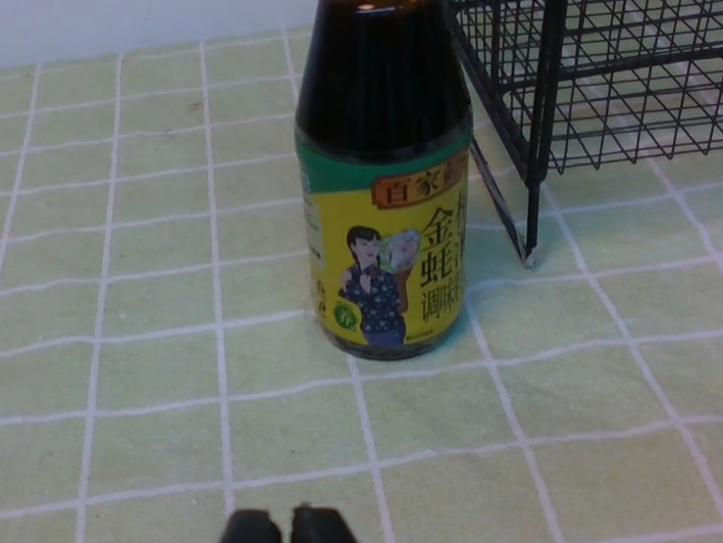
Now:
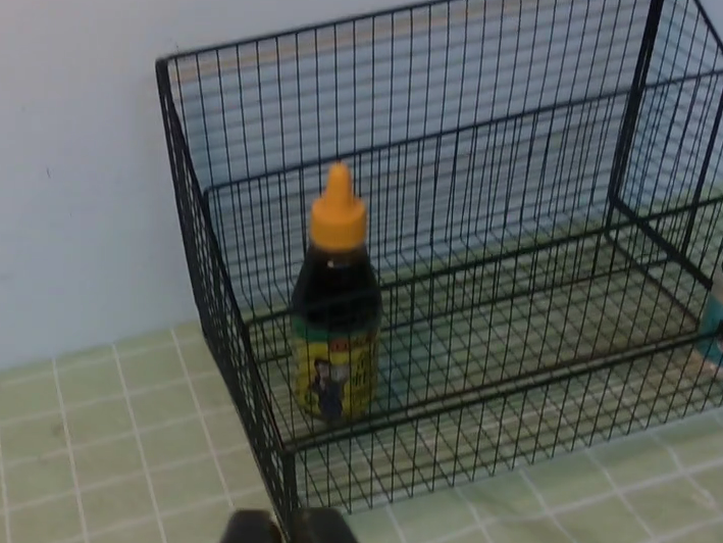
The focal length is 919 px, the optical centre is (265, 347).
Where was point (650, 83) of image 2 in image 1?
out of view
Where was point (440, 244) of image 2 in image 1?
out of view
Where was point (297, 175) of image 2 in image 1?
out of view
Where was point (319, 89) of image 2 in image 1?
out of view
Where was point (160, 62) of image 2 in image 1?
out of view
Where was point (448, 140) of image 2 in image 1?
out of view
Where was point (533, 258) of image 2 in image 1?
out of view
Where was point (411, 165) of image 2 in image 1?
out of view
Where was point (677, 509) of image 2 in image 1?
out of view
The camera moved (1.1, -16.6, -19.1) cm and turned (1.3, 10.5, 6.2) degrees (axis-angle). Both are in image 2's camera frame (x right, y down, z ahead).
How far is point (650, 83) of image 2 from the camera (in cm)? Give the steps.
In image 1: out of view, so can't triangulate
Estimated depth ≈ 70.9 cm
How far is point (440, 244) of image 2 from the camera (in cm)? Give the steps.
In image 1: out of view, so can't triangulate
Estimated depth ≈ 75.4 cm
